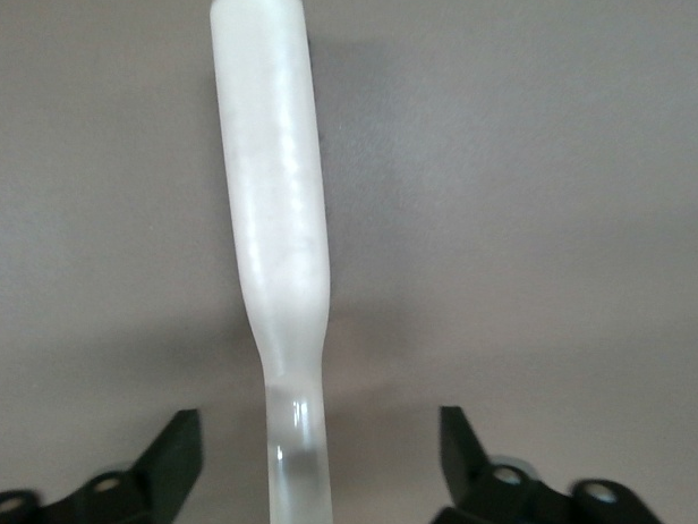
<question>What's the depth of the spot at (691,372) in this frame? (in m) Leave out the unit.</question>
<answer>0.23</answer>
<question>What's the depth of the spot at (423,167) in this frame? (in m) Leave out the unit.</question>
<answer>0.22</answer>
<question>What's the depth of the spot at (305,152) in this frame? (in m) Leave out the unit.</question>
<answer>0.17</answer>
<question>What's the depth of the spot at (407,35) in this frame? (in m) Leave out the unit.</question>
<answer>0.22</answer>
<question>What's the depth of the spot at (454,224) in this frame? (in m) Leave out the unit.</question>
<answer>0.22</answer>
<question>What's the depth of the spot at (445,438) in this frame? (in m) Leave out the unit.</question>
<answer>0.14</answer>
